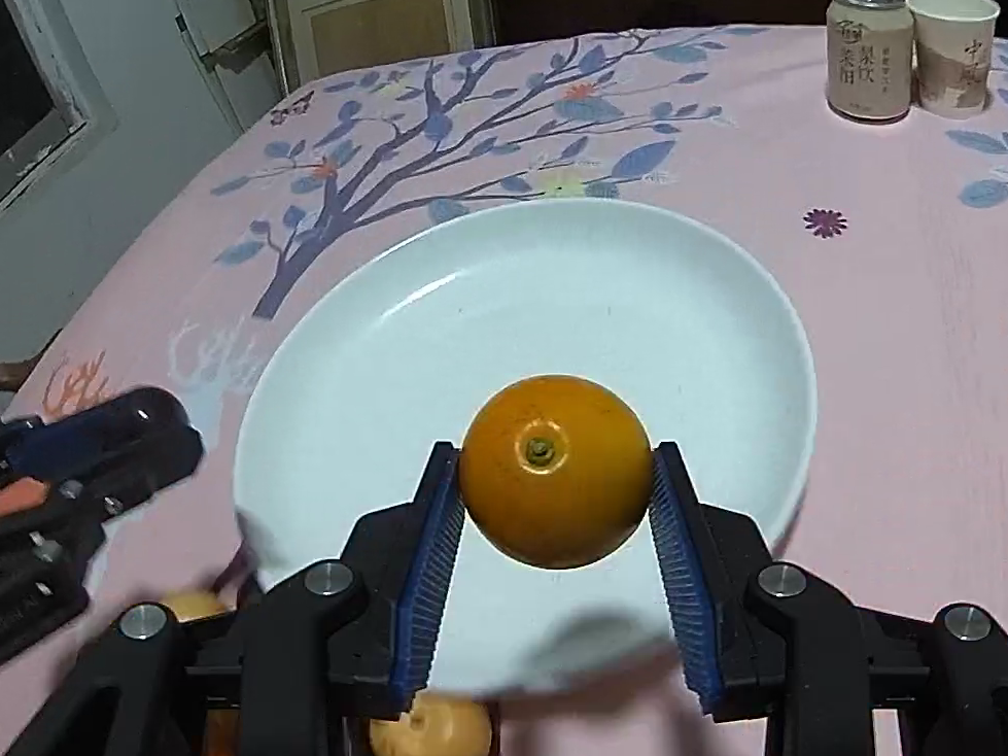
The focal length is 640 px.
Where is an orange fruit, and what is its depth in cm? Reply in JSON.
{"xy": [556, 455], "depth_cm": 10.5}
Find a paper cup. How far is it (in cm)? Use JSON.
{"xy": [951, 19], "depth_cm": 33.8}
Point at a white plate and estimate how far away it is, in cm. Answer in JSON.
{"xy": [636, 298], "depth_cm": 32.0}
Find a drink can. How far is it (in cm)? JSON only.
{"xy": [871, 24], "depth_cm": 36.1}
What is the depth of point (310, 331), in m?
0.319
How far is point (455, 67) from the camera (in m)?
0.618
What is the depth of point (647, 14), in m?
1.224
